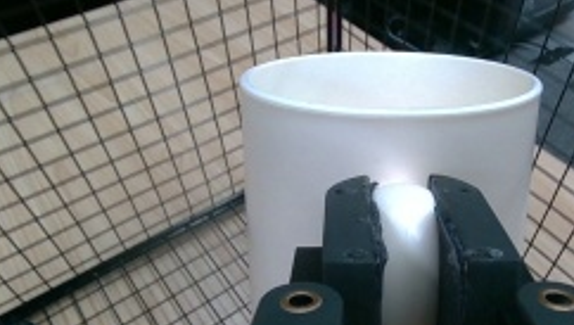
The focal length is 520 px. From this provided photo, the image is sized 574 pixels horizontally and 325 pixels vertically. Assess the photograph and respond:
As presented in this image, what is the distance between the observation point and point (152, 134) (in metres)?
0.350

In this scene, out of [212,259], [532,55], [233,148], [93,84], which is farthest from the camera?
[532,55]

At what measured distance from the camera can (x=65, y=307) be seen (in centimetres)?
26.1

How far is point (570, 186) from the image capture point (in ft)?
0.961

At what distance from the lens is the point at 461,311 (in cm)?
7.0

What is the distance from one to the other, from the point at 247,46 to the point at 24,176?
186mm

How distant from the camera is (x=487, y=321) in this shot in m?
0.069

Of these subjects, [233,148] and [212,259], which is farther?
[233,148]

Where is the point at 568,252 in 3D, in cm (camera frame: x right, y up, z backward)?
(15.3, -4.9, -26.1)

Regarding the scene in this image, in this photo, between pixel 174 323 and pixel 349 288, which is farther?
pixel 174 323

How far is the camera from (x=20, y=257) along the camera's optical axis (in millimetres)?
288

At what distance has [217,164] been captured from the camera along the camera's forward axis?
326 millimetres

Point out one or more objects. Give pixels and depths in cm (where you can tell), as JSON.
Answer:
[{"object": "handle", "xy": [402, 262], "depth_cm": 8.0}, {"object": "mug", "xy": [390, 160]}]

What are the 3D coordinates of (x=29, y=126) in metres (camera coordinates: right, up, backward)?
(-0.165, 0.022, -0.361)

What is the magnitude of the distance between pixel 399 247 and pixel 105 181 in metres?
0.272

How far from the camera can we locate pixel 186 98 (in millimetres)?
376

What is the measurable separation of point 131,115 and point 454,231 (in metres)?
0.317

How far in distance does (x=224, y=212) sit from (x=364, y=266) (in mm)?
230
